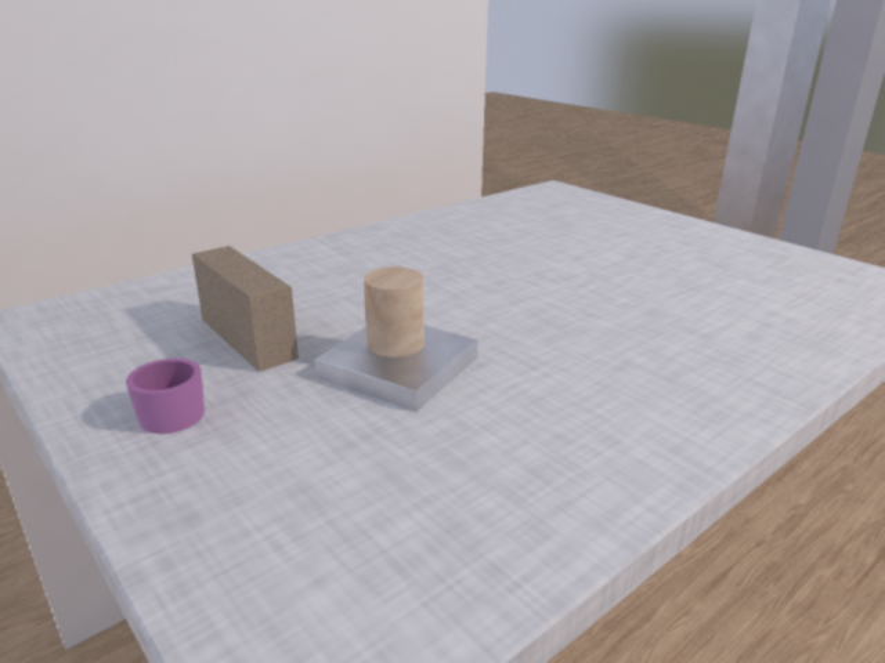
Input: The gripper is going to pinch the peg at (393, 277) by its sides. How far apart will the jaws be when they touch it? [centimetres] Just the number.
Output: 4.7
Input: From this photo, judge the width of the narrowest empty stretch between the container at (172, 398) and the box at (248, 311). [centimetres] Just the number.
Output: 5.5
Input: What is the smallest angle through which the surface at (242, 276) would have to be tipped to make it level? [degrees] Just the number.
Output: 0
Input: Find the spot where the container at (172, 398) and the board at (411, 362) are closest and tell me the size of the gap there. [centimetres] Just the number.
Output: 8.7
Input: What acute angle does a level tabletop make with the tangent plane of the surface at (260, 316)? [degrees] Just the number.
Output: 90
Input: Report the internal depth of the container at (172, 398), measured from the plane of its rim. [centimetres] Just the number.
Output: 2.6
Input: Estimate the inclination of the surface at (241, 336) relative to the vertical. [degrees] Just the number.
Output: 0
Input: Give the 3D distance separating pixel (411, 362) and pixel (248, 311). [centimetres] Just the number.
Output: 13.4
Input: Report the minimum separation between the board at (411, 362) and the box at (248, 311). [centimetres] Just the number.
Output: 3.2
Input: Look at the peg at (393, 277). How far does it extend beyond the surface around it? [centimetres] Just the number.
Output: 5.8
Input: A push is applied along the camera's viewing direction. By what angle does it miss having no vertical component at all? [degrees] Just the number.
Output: 27
